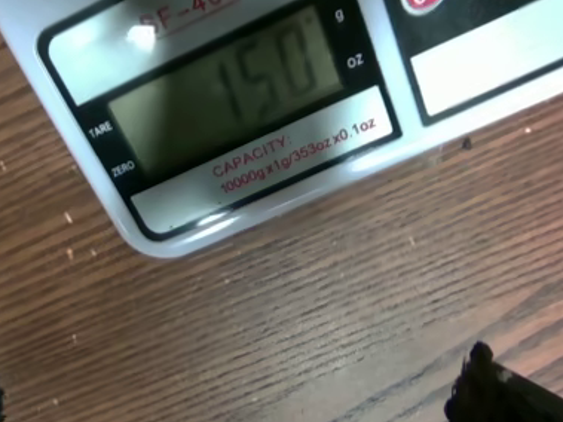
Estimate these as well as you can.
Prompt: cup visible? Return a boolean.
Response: False

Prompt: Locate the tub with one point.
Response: I can't see the tub here.

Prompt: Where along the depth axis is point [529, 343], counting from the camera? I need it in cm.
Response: Roughly 15.6 cm from the viewpoint.

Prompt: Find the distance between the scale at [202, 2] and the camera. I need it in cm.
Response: 10.3 cm or so.

